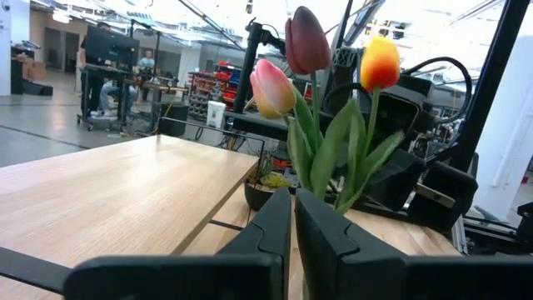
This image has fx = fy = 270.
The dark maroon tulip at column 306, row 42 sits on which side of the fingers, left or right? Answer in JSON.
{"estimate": "right"}
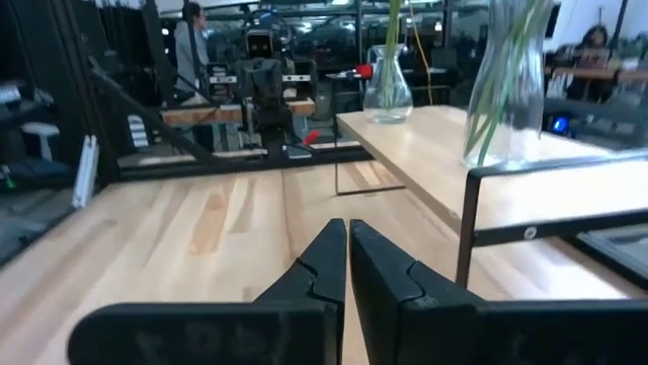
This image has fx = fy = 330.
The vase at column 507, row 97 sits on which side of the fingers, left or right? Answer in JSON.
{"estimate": "right"}
